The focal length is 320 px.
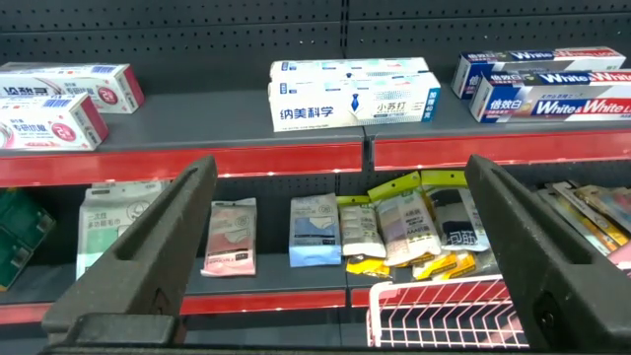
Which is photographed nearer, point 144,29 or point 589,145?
point 589,145

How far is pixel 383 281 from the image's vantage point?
0.72 m

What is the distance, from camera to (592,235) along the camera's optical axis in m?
0.72

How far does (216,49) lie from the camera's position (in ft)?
2.06

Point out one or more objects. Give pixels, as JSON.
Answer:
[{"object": "cart", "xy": [445, 311]}]

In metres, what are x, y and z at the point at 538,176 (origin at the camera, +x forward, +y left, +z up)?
(0.877, -0.619, 0.006)

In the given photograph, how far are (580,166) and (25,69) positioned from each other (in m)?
1.19

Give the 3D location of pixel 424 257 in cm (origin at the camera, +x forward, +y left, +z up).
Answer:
(69.8, -24.3, -17.2)

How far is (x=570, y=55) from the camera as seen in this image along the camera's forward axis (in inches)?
18.05

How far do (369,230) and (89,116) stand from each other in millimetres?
590

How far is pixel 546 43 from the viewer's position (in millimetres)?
628

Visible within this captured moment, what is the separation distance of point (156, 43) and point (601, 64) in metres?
0.74

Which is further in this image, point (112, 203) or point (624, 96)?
point (112, 203)

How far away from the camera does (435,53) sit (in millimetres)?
633

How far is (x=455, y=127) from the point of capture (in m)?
0.42

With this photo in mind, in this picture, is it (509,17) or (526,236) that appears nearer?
(526,236)

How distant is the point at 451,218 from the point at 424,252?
4.01 inches

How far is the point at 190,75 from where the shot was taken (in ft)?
1.90
